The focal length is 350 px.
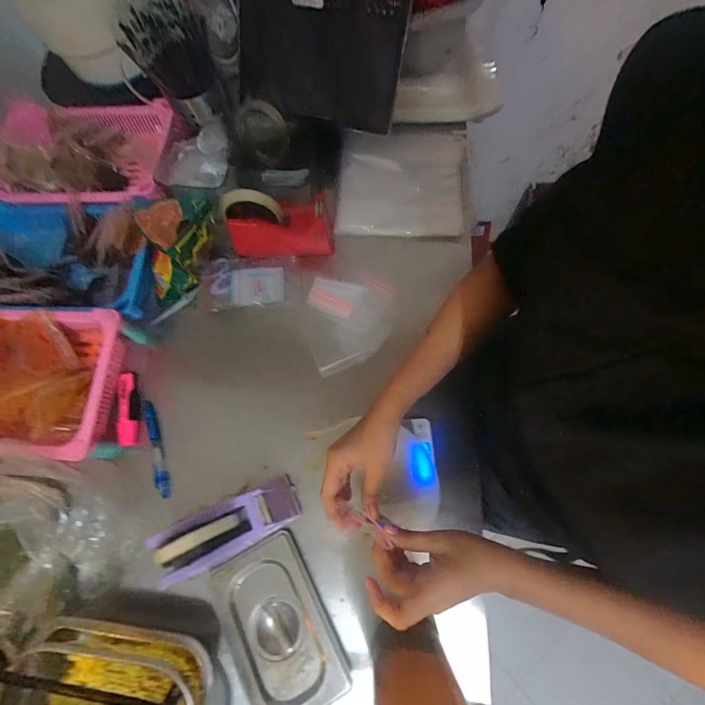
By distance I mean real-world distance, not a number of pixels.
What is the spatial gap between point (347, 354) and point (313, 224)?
203mm

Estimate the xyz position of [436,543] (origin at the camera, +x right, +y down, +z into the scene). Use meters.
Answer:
(0.073, 0.167, 0.308)

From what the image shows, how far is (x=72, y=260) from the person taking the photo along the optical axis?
562mm

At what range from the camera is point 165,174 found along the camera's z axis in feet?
1.895

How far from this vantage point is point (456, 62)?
1.740 ft

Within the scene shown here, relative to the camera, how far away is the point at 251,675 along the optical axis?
1.275ft

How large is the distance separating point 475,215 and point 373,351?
339mm

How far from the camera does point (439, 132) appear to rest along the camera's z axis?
598 mm

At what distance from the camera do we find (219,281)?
21.68 inches

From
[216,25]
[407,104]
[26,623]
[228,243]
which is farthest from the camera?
[228,243]

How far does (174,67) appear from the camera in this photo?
637 mm

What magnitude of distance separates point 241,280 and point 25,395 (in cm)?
31.2

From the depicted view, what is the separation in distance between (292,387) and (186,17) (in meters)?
0.539

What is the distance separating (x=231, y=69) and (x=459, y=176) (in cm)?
39.9

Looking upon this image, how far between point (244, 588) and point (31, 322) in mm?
467

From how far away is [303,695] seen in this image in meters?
0.380

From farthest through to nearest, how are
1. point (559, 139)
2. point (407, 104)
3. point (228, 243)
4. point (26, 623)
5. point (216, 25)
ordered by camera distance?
point (559, 139) > point (228, 243) > point (407, 104) > point (216, 25) > point (26, 623)

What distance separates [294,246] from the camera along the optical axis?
0.551m

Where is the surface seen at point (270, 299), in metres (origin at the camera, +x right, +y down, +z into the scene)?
(-0.126, -0.082, 0.543)

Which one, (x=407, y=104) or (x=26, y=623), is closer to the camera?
(x=26, y=623)

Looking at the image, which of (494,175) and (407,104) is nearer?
(407,104)

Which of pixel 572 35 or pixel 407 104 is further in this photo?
pixel 572 35

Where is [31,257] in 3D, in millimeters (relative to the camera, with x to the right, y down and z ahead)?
(-546, -161, 601)
